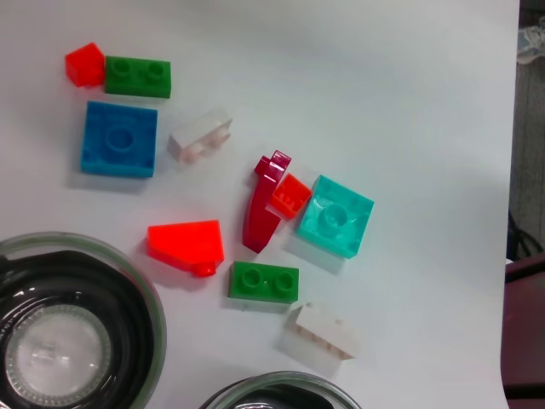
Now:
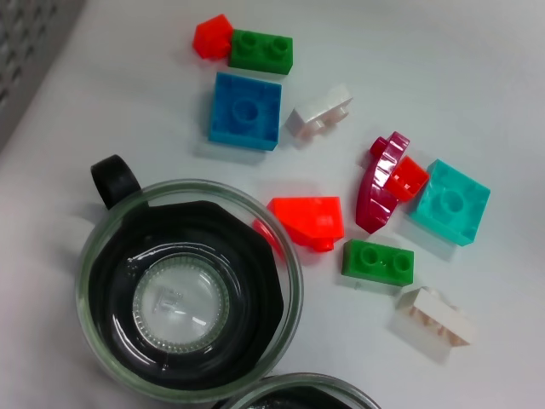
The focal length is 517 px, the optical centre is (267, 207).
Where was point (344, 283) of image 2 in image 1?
[231, 305]
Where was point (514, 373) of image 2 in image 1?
[405, 381]
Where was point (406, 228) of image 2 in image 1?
[295, 245]
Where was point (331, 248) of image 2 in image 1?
[213, 272]
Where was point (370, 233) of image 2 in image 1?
[257, 253]
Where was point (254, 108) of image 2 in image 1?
[129, 135]
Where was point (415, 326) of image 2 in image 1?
[304, 343]
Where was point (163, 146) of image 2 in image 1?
[33, 180]
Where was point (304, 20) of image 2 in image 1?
[184, 42]
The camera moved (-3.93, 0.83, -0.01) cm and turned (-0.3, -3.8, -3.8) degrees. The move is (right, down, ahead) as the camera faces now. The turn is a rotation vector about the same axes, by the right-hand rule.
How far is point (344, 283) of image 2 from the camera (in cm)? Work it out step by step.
In image 1: (231, 305)
Lens distortion: small
Without the rotation = (231, 305) rotated by (0.3, 3.8, 3.8) degrees = (259, 300)
Shift in x = 259 - 344 = -85 px
Pixels from centre = 259 - 267 = -8 px
Depth = (focal length * move right - pixels from centre * move ahead) / shift = (517 * (-3.93) - (-8) * (-0.01)) / (-85) = (-2031.81 - 0.08) / (-85) = -2031.89 / (-85) = 23.9 cm
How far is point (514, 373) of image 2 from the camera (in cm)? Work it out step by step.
In image 1: (405, 381)
Lens distortion: small
Without the rotation = (405, 381) rotated by (0.3, 3.8, 3.8) degrees = (430, 391)
Shift in x = 430 - 514 = -84 px
Pixels from centre = 430 - 267 = 163 px
Depth = (focal length * move right - pixels from centre * move ahead) / shift = (517 * (-3.93) - 163 * (-0.01)) / (-84) = (-2031.81 - (-1.63)) / (-84) = -2030.18 / (-84) = 24.2 cm
